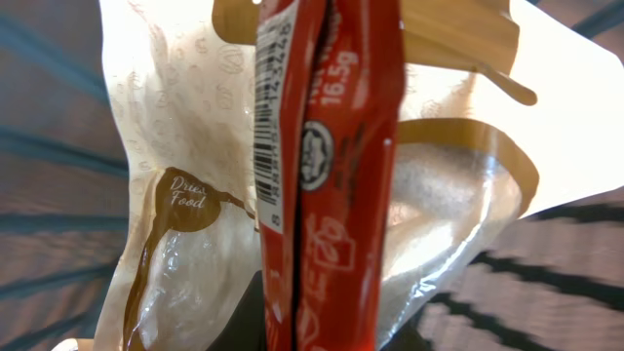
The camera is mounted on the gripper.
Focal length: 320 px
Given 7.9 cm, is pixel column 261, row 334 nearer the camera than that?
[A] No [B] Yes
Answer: B
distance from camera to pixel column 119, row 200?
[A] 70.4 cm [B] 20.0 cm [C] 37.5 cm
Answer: B
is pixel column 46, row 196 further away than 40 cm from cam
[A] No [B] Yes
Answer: A
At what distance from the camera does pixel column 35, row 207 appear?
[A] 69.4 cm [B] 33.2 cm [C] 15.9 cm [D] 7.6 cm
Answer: C
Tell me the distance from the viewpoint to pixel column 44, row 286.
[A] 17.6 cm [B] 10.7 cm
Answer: A
